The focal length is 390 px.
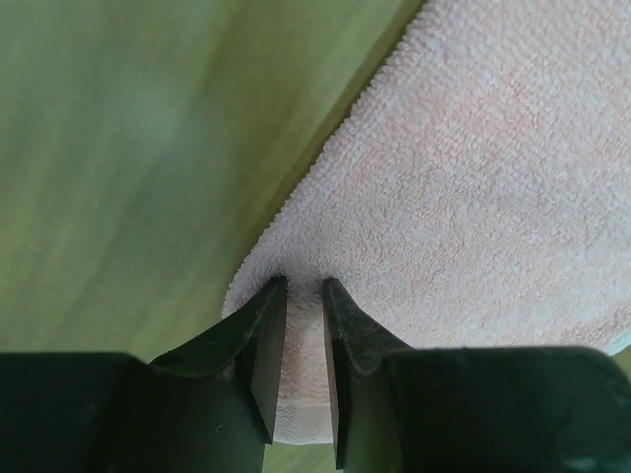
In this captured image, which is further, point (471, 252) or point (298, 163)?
point (471, 252)

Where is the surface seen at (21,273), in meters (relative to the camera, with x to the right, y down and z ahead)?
(-0.104, 0.011, 0.134)

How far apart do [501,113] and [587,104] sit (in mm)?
28

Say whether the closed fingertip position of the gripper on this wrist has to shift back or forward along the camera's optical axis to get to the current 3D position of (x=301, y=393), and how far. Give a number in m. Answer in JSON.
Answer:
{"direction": "forward", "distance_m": 0.036}

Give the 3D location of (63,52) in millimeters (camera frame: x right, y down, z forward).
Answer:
(-65, -48, 97)

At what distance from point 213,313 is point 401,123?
0.332ft

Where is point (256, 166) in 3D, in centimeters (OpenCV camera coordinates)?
(-1.9, -2.4, 12.1)

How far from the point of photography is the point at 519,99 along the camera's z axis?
0.376 ft

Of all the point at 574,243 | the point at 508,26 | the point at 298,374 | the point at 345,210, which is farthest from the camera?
the point at 298,374

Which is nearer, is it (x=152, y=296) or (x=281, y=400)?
(x=152, y=296)

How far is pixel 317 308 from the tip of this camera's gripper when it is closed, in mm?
13

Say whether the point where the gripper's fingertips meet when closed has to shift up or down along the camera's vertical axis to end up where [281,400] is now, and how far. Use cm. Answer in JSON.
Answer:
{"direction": "down", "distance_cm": 6.0}

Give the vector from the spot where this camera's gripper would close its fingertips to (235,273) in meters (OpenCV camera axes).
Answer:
(-0.025, -0.004, -0.005)

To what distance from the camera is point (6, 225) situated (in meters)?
0.123

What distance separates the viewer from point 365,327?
0.093 m

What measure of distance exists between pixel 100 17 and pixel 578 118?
0.456ft

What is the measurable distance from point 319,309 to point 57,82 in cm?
11.1

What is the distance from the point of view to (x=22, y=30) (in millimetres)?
93

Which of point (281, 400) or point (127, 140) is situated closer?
point (127, 140)

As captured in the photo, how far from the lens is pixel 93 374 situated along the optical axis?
3.4cm

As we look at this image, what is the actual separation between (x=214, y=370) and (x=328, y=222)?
77mm

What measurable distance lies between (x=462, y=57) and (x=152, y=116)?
0.088 m

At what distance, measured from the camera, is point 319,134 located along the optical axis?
0.117 m

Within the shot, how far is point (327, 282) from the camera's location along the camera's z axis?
0.138 m

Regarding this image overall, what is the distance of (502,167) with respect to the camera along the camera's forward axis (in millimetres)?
127

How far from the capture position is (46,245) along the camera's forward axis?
129mm

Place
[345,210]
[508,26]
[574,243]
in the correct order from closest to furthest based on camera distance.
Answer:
[508,26]
[345,210]
[574,243]
